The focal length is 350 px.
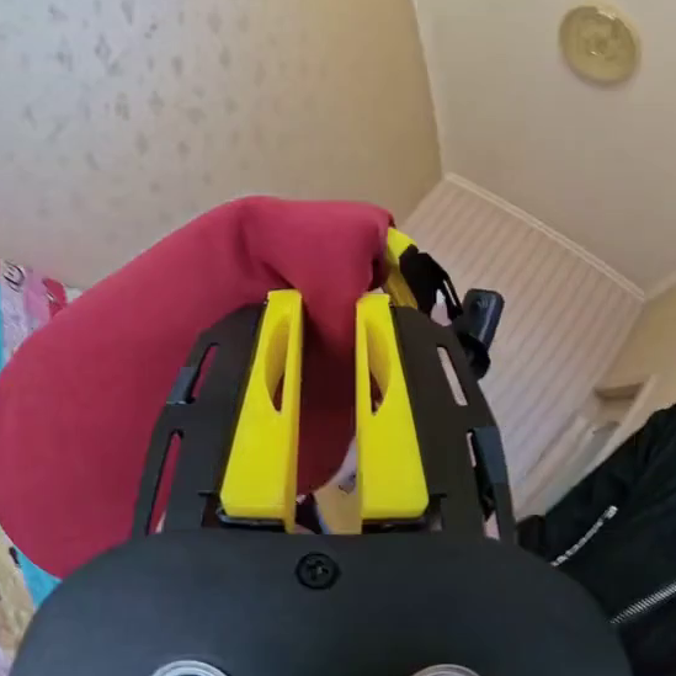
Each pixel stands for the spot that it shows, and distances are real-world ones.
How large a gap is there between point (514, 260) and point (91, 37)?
319.0 centimetres

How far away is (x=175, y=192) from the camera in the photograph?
1.389 m

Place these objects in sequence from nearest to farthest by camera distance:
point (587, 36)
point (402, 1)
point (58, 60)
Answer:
point (58, 60), point (587, 36), point (402, 1)

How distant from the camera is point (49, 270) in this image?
45.58 inches

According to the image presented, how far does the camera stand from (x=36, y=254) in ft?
3.515

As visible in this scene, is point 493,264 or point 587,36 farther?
point 493,264

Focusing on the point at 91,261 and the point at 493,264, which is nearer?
the point at 91,261

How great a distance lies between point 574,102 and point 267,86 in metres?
1.680

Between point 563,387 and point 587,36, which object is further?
point 563,387

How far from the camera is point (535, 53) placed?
126.9 cm

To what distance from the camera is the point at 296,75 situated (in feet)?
4.469

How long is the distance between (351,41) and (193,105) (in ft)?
3.009

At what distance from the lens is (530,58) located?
4.331 ft

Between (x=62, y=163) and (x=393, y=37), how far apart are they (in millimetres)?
1839

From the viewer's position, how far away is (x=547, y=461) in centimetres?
246.6

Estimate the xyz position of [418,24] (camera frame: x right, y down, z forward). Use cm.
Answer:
(50.5, -188.6, 153.5)

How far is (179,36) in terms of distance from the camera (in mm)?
914

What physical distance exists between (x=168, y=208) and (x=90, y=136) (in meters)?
0.503

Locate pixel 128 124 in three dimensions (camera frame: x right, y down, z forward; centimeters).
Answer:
(-81.9, -80.6, 103.8)

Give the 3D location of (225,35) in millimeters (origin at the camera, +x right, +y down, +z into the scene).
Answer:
(-456, -1209, 1020)

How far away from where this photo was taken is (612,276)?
2.509 metres

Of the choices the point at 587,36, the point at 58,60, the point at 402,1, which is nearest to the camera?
the point at 58,60

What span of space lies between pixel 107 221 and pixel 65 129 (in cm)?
44.0
